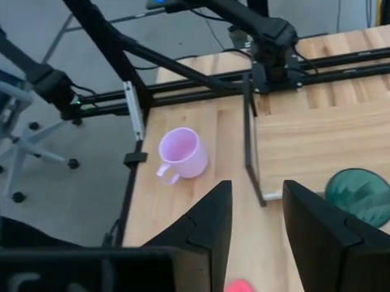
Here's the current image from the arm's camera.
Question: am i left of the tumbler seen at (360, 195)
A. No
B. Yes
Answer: B

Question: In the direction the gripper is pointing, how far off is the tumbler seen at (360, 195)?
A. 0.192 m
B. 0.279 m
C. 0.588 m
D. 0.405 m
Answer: B

